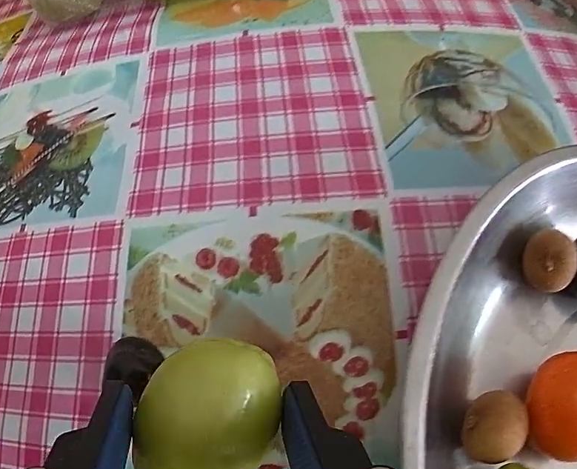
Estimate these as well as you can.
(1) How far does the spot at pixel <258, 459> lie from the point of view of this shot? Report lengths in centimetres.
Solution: 10.9 centimetres.
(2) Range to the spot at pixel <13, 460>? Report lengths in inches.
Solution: 6.1 inches.
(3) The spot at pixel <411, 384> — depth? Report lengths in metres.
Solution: 0.135 metres.
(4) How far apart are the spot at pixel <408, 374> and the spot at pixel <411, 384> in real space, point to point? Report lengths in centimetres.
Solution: 0.3 centimetres.
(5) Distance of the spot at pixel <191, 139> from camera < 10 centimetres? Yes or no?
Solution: No.
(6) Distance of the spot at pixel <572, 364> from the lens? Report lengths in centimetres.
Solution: 13.6 centimetres.
